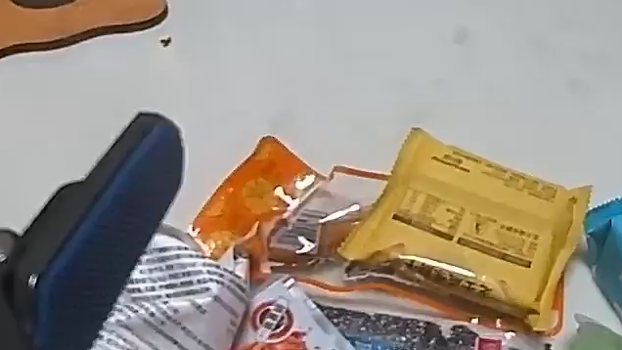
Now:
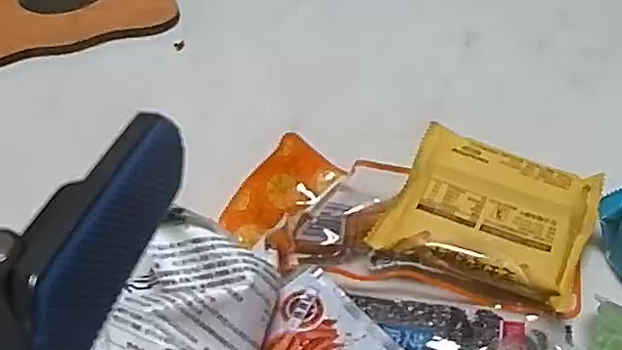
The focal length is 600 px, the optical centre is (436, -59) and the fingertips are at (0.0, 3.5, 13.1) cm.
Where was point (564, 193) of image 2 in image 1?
[549, 205]
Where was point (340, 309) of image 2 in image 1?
[310, 321]
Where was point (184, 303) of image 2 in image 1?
[147, 314]
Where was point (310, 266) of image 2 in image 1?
[282, 275]
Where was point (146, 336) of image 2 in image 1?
[108, 346]
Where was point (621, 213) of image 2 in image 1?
[607, 229]
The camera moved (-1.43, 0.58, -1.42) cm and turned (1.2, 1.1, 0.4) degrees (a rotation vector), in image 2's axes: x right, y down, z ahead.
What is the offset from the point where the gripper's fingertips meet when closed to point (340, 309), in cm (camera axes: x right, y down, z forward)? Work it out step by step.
In image 1: (310, 321)
Lens distortion: too large to triangulate
Depth by eye ≈ 22.3 cm
Right of the camera ≈ -4.2 cm
Down from the camera ≈ 16.0 cm
Offset = (right, down, depth) - fingertips = (-4.2, 16.0, 22.3) - (0.0, 3.5, 13.1) = (-4.2, 12.5, 9.2) cm
Between the fingers? no
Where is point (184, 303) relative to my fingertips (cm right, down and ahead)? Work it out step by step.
In image 1: (147, 314)
Lens distortion: too large to triangulate
Depth by eye ≈ 17.9 cm
Right of the camera ≈ -9.4 cm
Down from the camera ≈ 13.5 cm
Offset = (right, down, depth) - fingertips = (-9.4, 13.5, 17.9) - (0.0, 3.5, 13.1) = (-9.4, 10.0, 4.8) cm
Between the fingers? no
